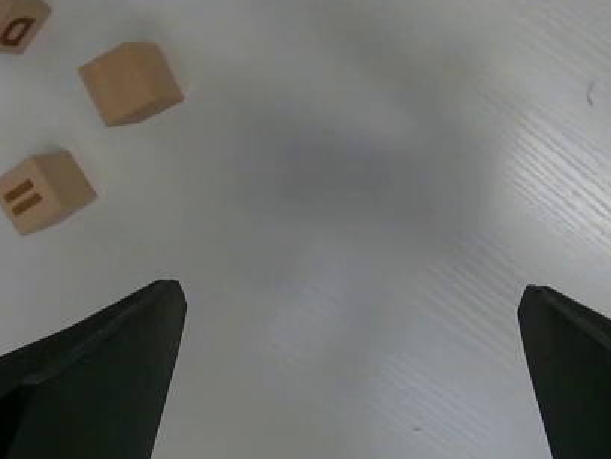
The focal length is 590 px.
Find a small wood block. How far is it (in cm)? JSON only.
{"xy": [45, 187], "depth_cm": 28.2}
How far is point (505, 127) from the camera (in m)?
0.275
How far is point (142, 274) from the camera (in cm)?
31.6
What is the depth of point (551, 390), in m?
0.126
